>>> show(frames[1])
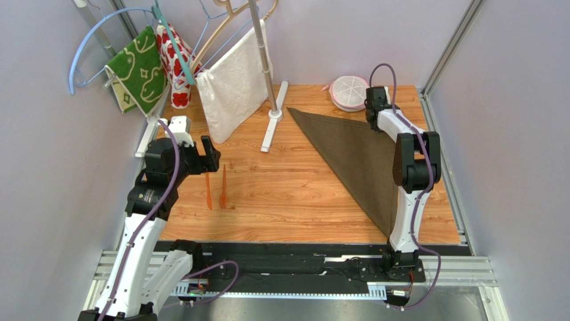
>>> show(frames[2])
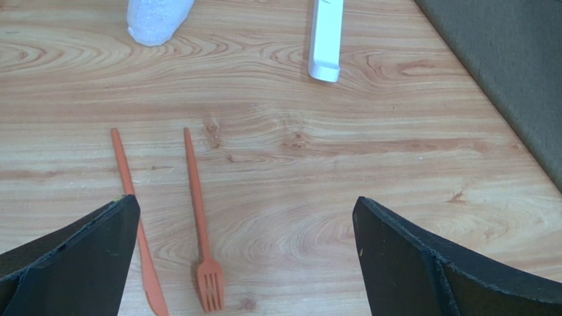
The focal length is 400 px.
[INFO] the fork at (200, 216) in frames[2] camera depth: 37.5 cm
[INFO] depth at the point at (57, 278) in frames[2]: 8.3 cm
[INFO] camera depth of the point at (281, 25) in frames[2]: 45.3 cm
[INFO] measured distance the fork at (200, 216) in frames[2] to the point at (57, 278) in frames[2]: 29.5 cm
